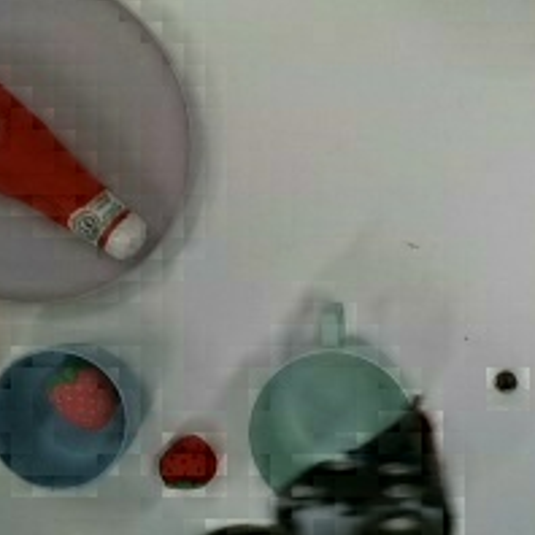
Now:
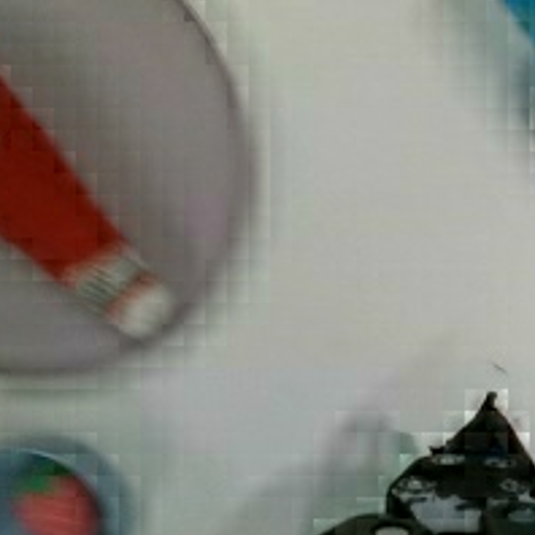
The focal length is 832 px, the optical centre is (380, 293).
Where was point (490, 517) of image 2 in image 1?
on the gripper
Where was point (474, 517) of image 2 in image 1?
on the gripper
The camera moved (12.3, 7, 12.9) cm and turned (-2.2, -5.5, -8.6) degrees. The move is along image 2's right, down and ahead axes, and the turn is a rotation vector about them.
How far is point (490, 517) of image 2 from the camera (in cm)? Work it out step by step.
Match in image 1: it moves with the camera, so can't triangulate
Estimated depth: about 11.1 cm
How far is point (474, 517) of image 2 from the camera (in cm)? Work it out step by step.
Match in image 1: it moves with the camera, so can't triangulate
Estimated depth: about 11.3 cm
